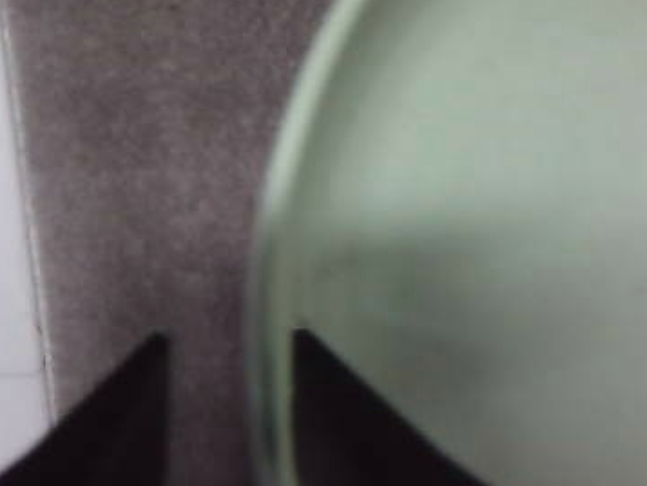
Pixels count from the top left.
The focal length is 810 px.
Q1. I need to center on the green plate near [540, 95]. Shift left or right?
A1. right

Q2. Is it an upward or downward move in the gripper's image to point at the green plate near [540, 95]?
A2. up

Q3. In gripper-forward terms, how far away is the green plate near [540, 95] from the tips? Report lengths in cm. Leave out the unit.
A3. 8.0

